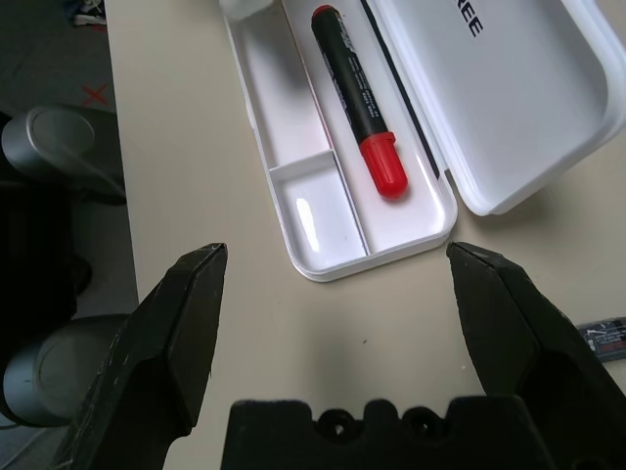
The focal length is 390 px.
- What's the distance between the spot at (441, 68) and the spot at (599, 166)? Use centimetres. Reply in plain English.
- About 9.5 cm, straight-line.
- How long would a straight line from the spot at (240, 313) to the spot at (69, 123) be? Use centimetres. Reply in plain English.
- Close to 32.5 cm.
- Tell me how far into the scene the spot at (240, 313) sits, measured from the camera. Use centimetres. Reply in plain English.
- Roughly 19.9 cm.
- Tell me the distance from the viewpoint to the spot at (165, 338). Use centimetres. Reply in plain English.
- About 8.1 cm from the camera.
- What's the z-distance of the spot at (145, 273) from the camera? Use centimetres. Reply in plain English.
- It's about 21.3 cm away.
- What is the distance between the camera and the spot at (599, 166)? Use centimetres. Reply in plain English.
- 19.5 cm.
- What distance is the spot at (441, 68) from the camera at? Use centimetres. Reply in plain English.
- I'd estimate 19.1 cm.
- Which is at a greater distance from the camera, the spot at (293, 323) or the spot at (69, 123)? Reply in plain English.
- The spot at (69, 123) is deeper.
